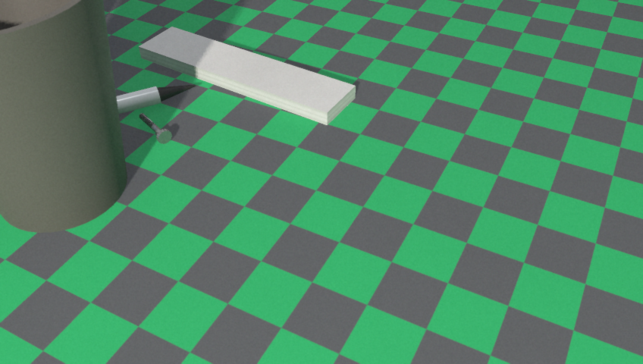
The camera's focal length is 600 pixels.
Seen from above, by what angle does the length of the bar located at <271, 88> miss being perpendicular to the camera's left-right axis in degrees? 57 degrees
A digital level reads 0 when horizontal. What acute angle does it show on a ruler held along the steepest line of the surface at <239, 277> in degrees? 0 degrees
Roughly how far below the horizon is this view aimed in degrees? 42 degrees
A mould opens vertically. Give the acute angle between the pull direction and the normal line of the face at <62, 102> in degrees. 83 degrees
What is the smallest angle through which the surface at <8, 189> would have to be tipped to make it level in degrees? 83 degrees
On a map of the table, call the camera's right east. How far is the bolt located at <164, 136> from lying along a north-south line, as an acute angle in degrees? 39 degrees
